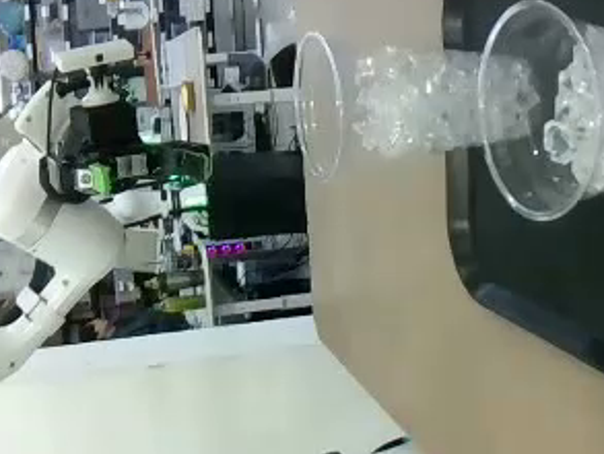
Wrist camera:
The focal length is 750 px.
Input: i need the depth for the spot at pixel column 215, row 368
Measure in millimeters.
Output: That's 1907 millimeters.
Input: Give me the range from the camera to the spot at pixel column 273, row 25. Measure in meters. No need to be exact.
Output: It's roughly 4.16 meters from the lens.
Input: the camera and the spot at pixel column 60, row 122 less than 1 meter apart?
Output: yes
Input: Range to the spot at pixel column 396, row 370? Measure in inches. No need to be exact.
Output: The camera is 30 inches from the spot at pixel column 396, row 370.
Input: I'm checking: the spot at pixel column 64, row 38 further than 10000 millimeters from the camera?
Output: no
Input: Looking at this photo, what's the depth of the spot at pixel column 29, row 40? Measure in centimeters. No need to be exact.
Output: Around 547 centimeters.
